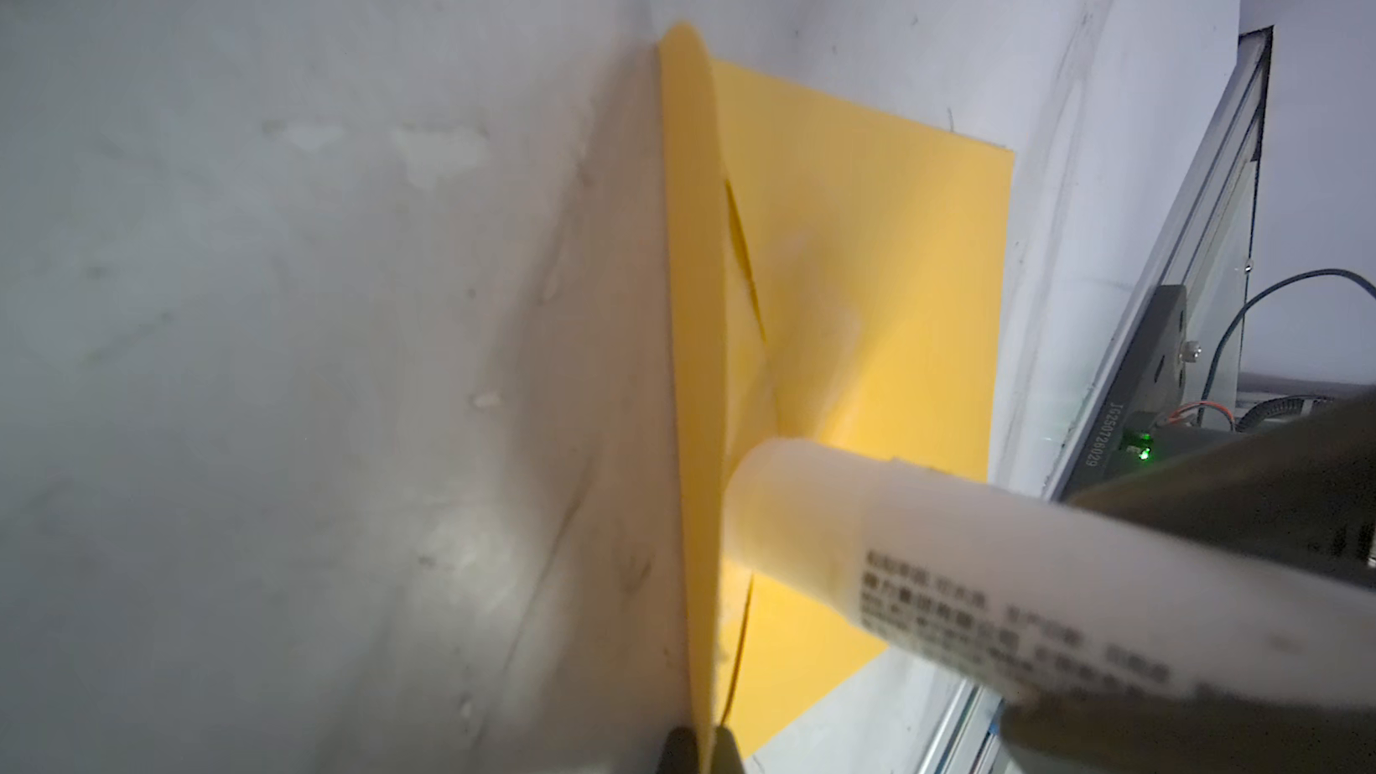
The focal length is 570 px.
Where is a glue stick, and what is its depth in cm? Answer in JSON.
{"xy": [1045, 596], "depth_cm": 6.4}
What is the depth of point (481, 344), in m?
0.06
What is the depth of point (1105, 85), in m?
0.18
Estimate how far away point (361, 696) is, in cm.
6.3
